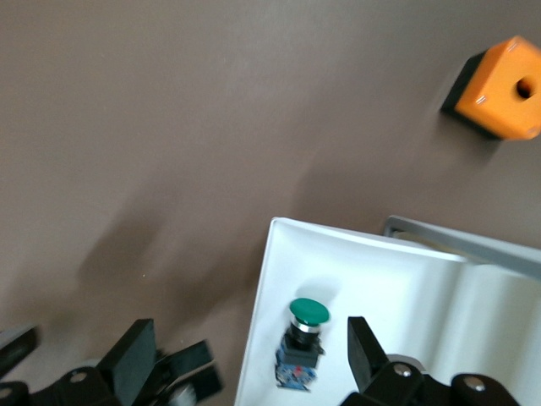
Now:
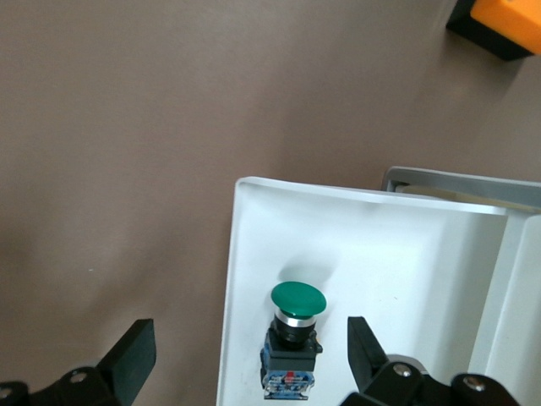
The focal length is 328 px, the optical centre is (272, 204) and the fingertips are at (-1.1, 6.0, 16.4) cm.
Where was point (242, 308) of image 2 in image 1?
[265, 315]
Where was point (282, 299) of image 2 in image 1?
[298, 309]
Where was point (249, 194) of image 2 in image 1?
[280, 230]
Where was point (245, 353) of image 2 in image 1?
[264, 352]
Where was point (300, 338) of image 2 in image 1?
[308, 341]
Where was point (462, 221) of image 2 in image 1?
[440, 265]
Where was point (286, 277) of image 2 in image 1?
[301, 294]
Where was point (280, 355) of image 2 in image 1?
[292, 353]
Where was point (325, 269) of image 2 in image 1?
[331, 291]
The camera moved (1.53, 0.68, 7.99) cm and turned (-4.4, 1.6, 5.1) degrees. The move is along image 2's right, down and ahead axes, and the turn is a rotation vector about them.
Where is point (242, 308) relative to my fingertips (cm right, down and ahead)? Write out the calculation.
Match in image 1: (265, 315)
Lens distortion: small
Corrected for the turn = (265, 315) rotated by (4.4, -1.6, -5.1) degrees = (265, 288)
Shift in x = 265 - 242 = 23 px
Pixels from centre = 265 - 272 = -7 px
Depth = (focal length * move right - pixels from centre * move ahead) / shift = (328 * 1.53 - (-7) * 7.99) / 23 = (501.84 - (-55.93)) / 23 = 557.77 / 23 = 24.3 cm
Right of the camera = (x - centre x) * depth / focal length = (242 - 272) * 24.3 / 328 = -2.2 cm
Down from the camera = (y - centre y) * depth / focal length = (308 - 204) * 24.3 / 328 = 7.7 cm
From the fingertips = (right, down, depth) - fingertips = (-2.2, 7.7, 24.3) - (-1.1, 6.0, 16.4) = (-1.1, 1.7, 7.9) cm
Between the fingers? no
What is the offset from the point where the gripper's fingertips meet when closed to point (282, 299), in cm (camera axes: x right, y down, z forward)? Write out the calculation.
Match in image 1: (298, 309)
Lens distortion: small, but the point shifts too little to triangulate reliably
Depth by eye: about 22.3 cm
Right of the camera = (x - centre x) * depth / focal length = (282 - 272) * 22.3 / 328 = 0.7 cm
Down from the camera = (y - centre y) * depth / focal length = (299 - 204) * 22.3 / 328 = 6.5 cm
From the fingertips = (right, down, depth) - fingertips = (0.7, 6.5, 22.3) - (-1.1, 6.0, 16.4) = (1.8, 0.5, 5.9) cm
Between the fingers? no
